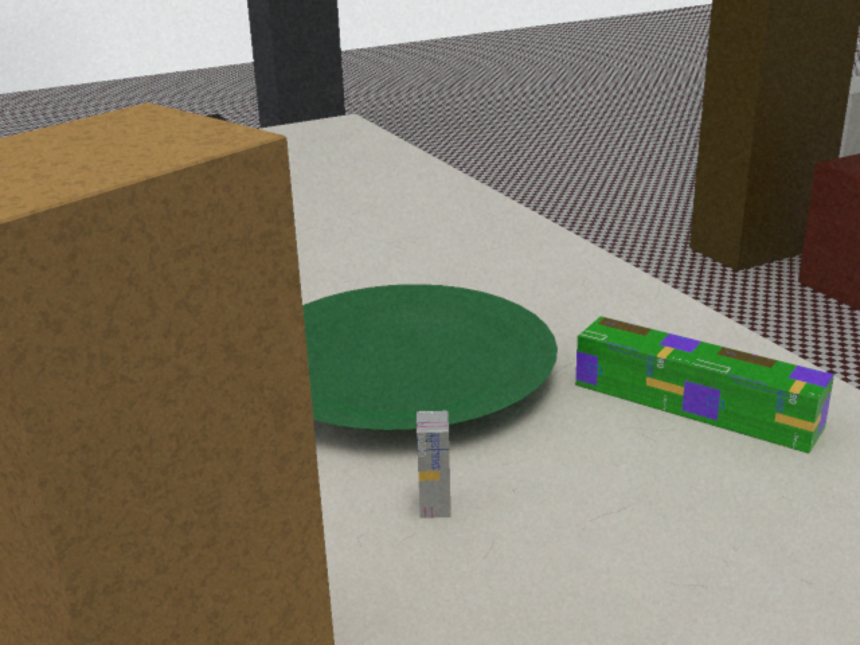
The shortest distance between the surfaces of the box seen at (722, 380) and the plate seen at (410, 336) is 1.3 centimeters.
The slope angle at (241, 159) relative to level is 89 deg.
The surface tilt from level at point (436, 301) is 21 deg.
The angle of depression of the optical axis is 26 deg.
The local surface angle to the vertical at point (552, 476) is 90 deg.
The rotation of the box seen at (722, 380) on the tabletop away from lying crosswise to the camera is 35 deg.
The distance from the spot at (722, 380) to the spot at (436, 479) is 18.9 centimeters.
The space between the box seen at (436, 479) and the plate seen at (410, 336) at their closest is 3.8 centimeters.
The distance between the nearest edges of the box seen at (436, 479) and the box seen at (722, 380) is 14.3 centimeters.
